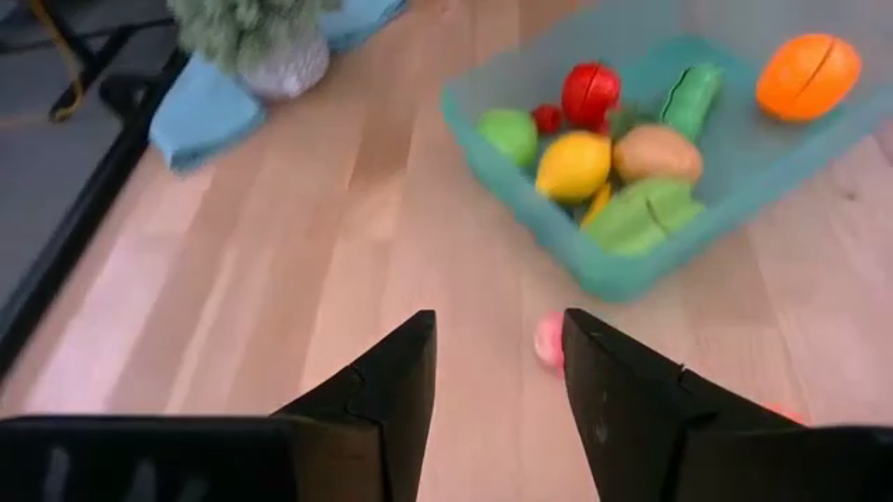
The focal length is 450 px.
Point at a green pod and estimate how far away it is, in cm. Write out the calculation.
Location: (695, 89)
Endpoints: (671, 89), (711, 106)
Size in pixels = sqrt((711 - 671)^2 + (106 - 89)^2) = 43 px
Actual size: about 3.0 cm
Distance = focal length * actual size / size in pixels = 450 * 3.0 / 43 = 31.4 cm
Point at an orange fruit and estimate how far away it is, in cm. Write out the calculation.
Location: (811, 74)
Endpoints: (779, 49), (835, 105)
Size in pixels = sqrt((835 - 779)^2 + (105 - 49)^2) = 79 px
Actual size: about 5.2 cm
Distance = focal length * actual size / size in pixels = 450 * 5.2 / 79 = 29.6 cm
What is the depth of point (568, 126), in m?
0.36
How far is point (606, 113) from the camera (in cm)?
32.5
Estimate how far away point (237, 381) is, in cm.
29.2
